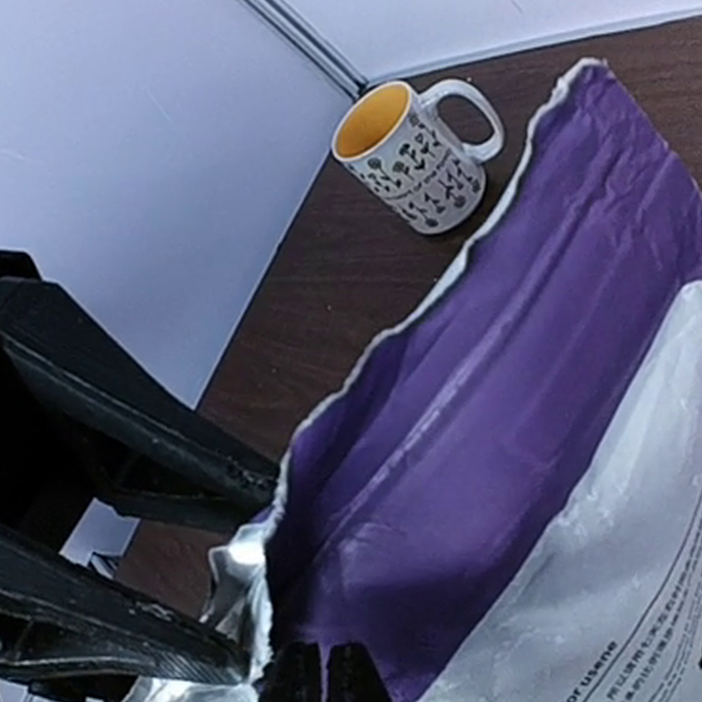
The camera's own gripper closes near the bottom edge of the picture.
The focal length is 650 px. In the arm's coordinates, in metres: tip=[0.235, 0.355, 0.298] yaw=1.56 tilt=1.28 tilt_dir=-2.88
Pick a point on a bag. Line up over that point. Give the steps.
Bag: at (572, 494)
Spot straight below the gripper: (420, 687)
Error right in the picture ≈ 0.035 m
Error up in the picture ≈ 0.029 m
Picture right, in the arm's axes = (cos(yaw), sin(yaw)) = (cos(1.56), sin(1.56)) = (0.011, 1.000)
Picture up, in the arm's axes = (-sin(yaw), cos(yaw)) = (-1.000, 0.011)
Move = error right * picture right + error up * picture up = 0.035 * (0.011, 1.000) + 0.029 * (-1.000, 0.011) = (-0.029, 0.035) m
New position = tip + move = (0.235, 0.355) + (-0.029, 0.035) = (0.206, 0.390) m
Distance to move = sqrt((-0.029)^2 + 0.035^2) = 0.045 m
Lined up already (within 0.02 m)? 0.045 >= 0.02, so no
